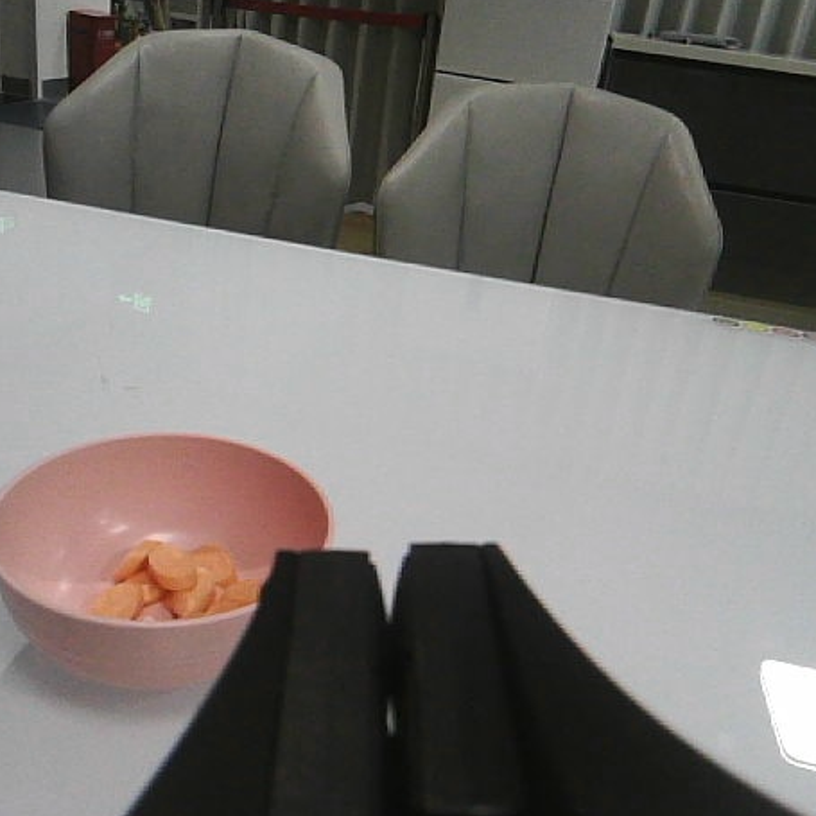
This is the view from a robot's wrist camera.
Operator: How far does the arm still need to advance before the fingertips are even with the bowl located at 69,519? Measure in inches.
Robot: 9.4 in
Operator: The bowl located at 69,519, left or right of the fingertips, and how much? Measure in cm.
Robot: left: 13.4 cm
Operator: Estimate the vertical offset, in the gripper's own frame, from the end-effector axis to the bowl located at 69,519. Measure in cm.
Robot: down: 12.4 cm
